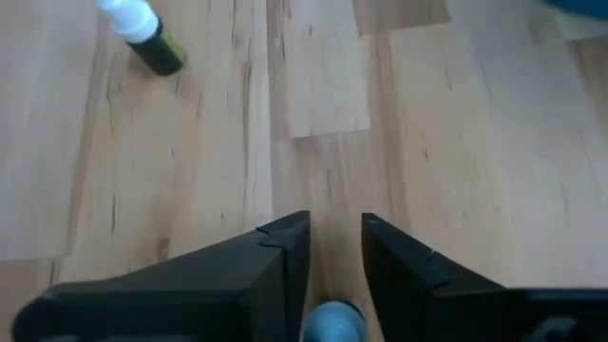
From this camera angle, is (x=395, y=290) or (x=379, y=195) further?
(x=379, y=195)

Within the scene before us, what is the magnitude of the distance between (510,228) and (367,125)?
65 millimetres

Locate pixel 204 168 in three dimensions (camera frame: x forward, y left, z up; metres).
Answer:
(0.133, 0.045, 0.002)

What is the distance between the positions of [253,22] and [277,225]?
11.2cm

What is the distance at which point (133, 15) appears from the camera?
0.405 ft

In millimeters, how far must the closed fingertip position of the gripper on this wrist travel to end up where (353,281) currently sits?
21

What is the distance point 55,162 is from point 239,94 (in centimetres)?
9.2

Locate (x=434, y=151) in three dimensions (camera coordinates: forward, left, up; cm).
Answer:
(12.2, -4.9, 0.8)

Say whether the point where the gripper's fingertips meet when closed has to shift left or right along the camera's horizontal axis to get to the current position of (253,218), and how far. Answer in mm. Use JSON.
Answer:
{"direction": "left", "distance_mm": 33}

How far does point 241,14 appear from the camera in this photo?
0.518ft

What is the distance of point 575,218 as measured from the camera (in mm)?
108

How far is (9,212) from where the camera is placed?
13.8 cm

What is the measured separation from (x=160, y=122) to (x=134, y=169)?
25 mm

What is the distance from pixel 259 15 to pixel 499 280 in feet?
0.513

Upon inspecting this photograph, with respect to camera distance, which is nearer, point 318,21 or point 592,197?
point 592,197

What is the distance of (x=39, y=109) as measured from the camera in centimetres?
15.5

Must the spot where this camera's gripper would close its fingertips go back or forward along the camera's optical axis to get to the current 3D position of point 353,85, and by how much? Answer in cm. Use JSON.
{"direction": "forward", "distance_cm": 2.7}

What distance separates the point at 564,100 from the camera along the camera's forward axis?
0.401ft

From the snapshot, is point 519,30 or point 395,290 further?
point 519,30

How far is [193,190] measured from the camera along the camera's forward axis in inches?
5.12

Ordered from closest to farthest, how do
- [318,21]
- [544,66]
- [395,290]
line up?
[395,290] < [544,66] < [318,21]

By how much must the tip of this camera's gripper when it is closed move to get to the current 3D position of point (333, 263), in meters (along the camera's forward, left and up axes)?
(0.004, 0.002, -0.015)

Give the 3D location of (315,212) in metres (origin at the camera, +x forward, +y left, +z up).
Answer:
(0.120, -0.002, -0.015)

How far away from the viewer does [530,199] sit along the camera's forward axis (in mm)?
112

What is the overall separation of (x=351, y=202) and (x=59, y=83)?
162 mm

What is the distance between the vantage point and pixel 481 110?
125mm

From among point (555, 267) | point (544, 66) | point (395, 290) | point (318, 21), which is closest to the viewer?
point (395, 290)
